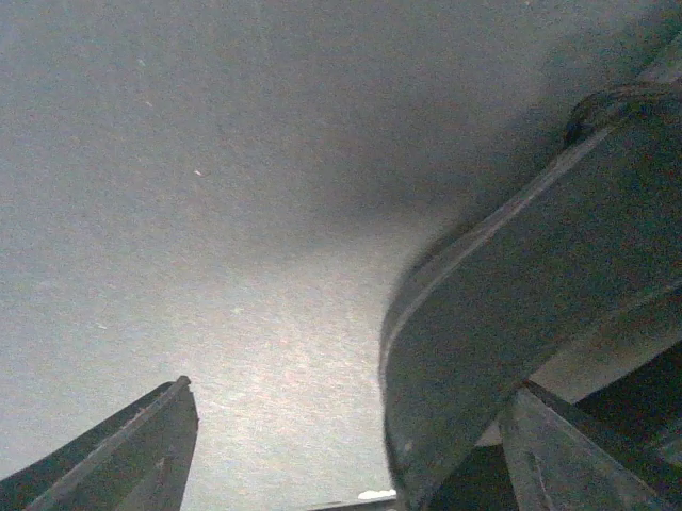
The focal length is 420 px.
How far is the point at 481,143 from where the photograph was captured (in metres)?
0.139

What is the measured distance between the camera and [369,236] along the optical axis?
0.152 m

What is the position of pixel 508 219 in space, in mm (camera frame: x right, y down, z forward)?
(46, -10, 110)

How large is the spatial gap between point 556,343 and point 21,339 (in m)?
0.220

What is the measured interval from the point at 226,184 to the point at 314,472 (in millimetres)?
125

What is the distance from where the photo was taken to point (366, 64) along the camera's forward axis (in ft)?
0.461

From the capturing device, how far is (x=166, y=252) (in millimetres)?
169

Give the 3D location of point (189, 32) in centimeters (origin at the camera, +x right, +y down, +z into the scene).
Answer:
(-5.3, -8.1, 15.0)

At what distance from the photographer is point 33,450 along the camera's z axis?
8.03 inches

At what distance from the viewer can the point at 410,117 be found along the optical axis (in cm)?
14.1

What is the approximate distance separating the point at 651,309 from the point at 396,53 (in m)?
0.117

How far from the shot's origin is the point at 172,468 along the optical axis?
83 millimetres

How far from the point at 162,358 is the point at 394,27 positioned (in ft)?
0.519

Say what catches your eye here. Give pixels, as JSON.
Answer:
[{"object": "black shoe", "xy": [533, 267]}]

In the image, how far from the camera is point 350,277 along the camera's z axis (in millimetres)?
157

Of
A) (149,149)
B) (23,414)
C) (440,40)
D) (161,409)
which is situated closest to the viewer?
(161,409)

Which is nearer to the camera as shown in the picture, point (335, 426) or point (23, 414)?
point (335, 426)

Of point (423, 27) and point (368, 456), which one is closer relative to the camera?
point (423, 27)
